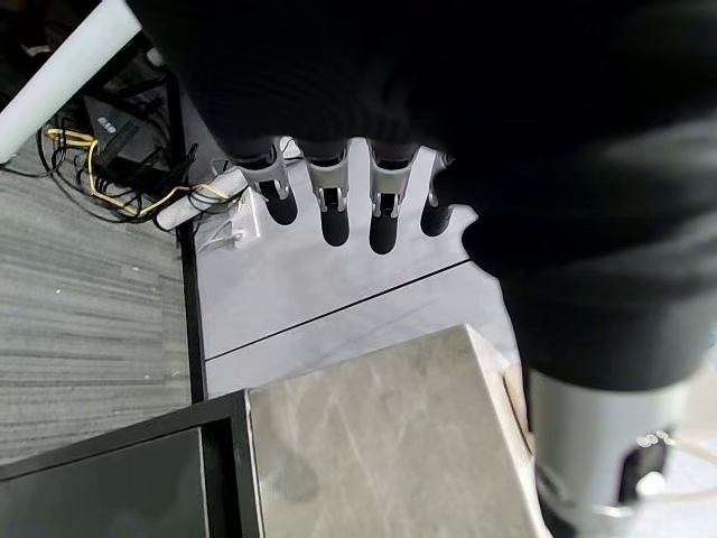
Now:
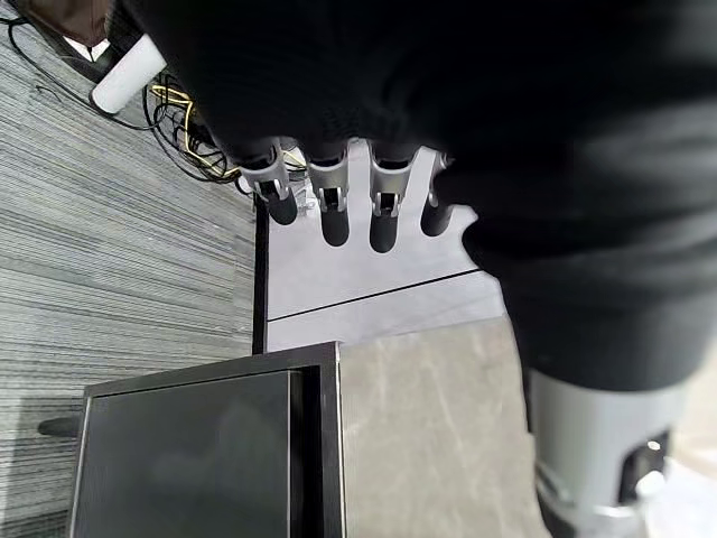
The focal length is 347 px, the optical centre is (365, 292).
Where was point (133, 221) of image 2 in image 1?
[36, 275]
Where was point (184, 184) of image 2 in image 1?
[93, 228]
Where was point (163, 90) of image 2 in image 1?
[59, 133]
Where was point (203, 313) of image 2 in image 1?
[129, 363]
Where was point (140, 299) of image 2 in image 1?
[52, 359]
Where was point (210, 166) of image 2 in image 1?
[122, 206]
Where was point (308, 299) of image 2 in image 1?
[248, 332]
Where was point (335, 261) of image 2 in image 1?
[269, 290]
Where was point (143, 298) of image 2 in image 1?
[56, 358]
